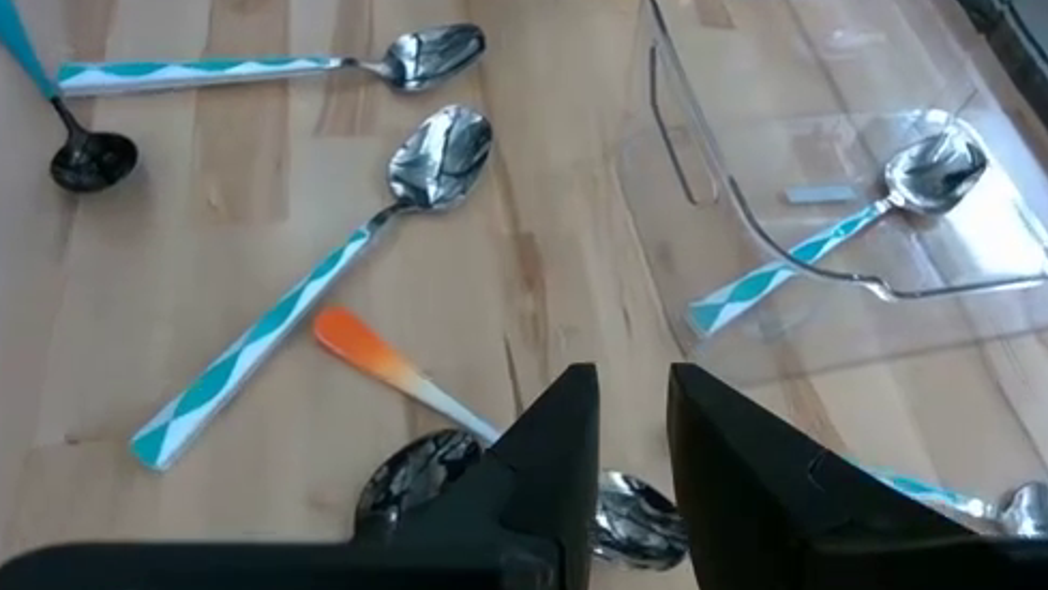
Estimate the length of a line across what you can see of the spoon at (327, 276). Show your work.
Real size ≈ 19.7 cm
Edge pixels: (142, 462), (485, 119)
Size in the image = √((485 - 142)² + (462 - 119)²) = 485 px
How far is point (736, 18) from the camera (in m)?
0.444
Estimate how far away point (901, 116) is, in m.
0.420
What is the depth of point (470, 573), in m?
0.035
